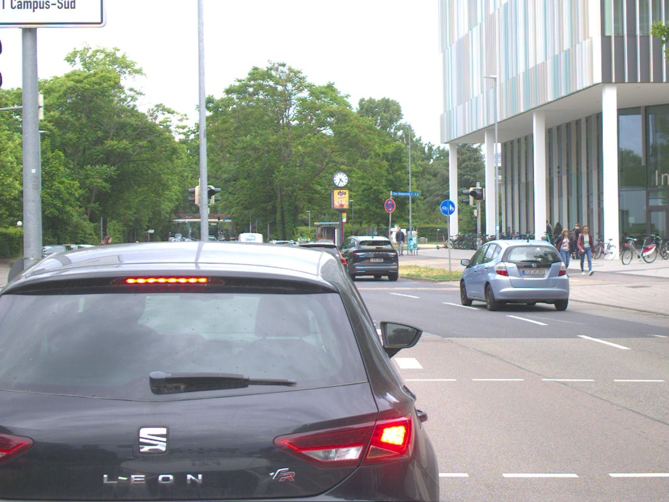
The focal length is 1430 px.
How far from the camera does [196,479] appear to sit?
158 inches

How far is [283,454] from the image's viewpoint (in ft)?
13.3

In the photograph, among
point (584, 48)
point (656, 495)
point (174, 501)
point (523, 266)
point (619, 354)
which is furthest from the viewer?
point (584, 48)

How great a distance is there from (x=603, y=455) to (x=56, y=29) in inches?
347

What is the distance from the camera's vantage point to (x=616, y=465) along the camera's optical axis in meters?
9.35

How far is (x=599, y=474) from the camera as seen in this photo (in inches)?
354

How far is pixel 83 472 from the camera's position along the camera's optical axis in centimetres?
404

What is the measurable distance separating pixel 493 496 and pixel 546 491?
1.12 feet

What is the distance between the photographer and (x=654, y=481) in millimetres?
8727

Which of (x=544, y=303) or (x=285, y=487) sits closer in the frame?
(x=285, y=487)

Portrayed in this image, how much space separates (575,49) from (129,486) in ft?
229

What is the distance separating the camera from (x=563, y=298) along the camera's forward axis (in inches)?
1143

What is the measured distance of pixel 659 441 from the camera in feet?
34.2

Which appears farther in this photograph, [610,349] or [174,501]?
[610,349]

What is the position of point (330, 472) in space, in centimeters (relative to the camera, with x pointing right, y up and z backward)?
(-1, -63, -415)

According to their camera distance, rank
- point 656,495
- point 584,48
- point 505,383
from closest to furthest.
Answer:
point 656,495, point 505,383, point 584,48

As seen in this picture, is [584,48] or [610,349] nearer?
[610,349]

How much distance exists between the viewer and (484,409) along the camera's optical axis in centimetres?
1228

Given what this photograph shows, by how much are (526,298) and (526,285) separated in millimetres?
276

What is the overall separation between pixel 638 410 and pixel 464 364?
15.2 ft

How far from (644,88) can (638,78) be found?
3.60 metres

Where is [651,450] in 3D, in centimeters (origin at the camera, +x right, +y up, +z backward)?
(221, -138, -1001)

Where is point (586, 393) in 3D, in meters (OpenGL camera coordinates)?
(2.40, -1.35, -13.67)
